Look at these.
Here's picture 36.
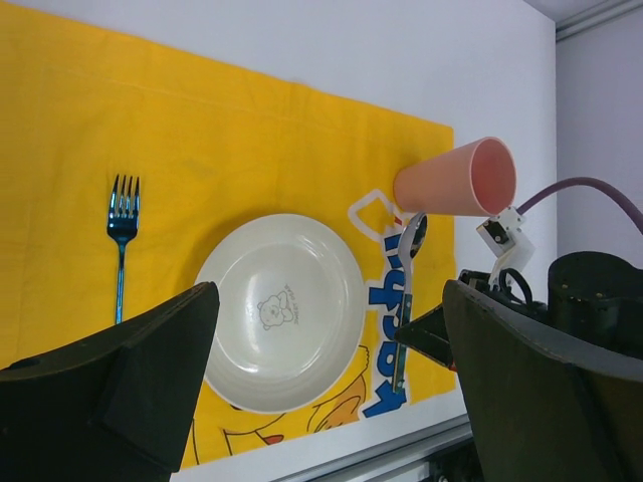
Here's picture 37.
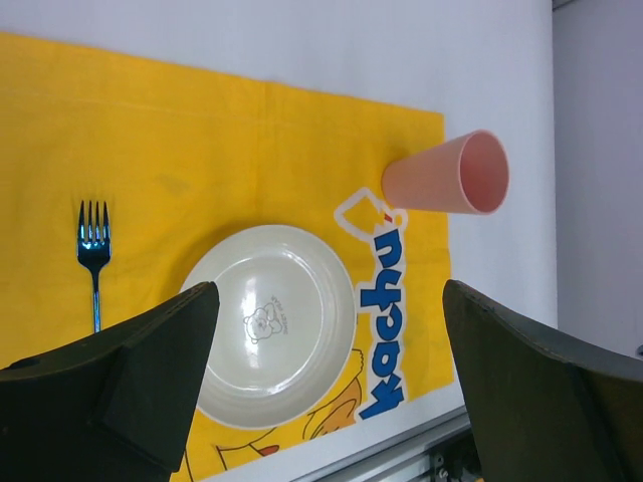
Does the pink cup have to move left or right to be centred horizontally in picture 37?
Left

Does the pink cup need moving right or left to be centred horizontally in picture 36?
Left

